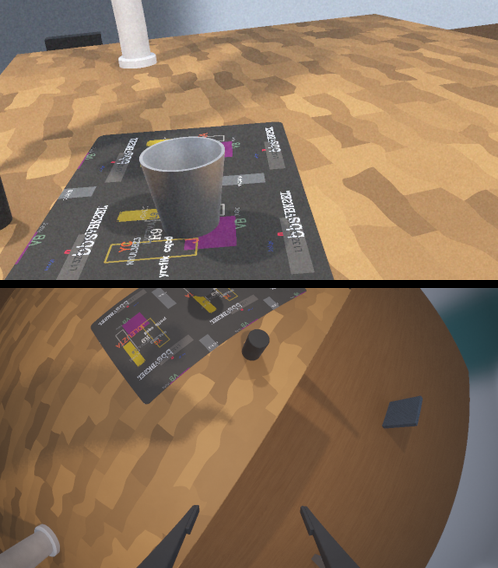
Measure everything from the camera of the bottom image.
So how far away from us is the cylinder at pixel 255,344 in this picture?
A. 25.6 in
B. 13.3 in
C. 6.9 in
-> B
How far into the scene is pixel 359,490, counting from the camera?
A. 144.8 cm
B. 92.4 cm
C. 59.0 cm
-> A
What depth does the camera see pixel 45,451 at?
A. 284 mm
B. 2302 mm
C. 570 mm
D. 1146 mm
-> A
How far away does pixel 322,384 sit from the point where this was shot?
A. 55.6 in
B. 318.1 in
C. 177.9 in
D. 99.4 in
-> A
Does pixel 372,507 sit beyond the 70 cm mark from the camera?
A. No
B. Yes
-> B
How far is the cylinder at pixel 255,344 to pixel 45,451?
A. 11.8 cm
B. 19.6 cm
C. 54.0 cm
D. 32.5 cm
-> C
